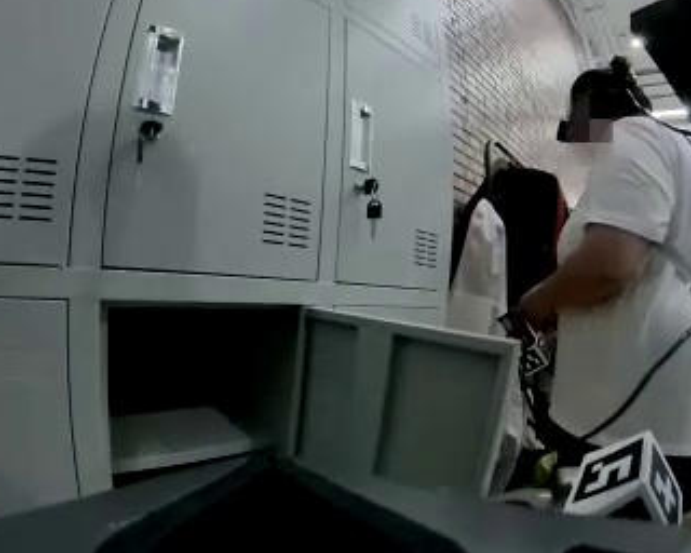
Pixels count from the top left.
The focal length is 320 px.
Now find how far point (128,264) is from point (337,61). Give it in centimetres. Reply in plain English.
Close to 40.7 centimeters.
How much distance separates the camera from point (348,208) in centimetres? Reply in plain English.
Approximately 46.0 centimeters.
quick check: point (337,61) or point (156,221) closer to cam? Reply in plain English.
Point (156,221) is closer.
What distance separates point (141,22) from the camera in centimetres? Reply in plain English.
Close to 26.0 centimeters.
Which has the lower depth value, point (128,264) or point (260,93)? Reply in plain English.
Point (128,264) is the nearer one.
